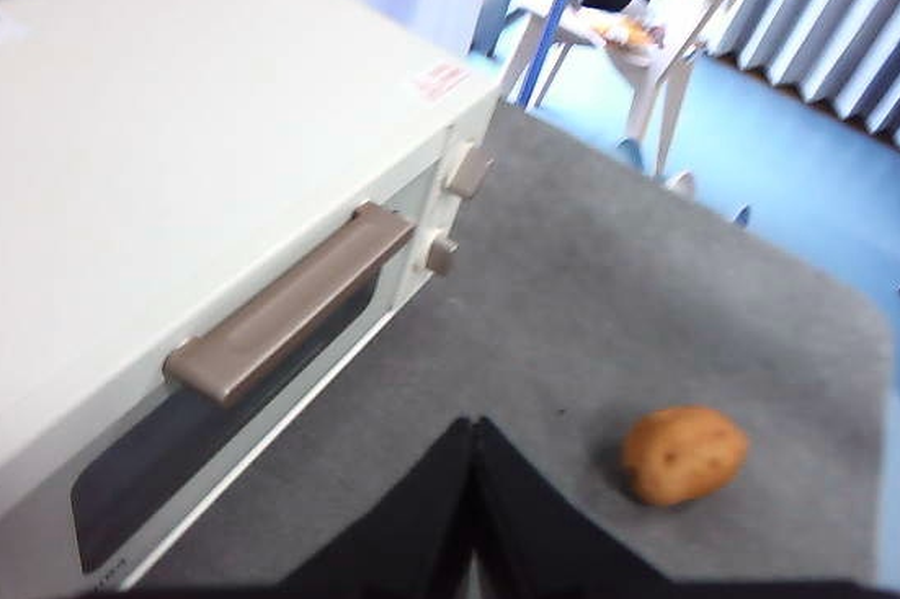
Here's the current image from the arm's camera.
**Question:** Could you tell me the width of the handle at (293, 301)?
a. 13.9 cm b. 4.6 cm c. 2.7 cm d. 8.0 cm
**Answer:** c

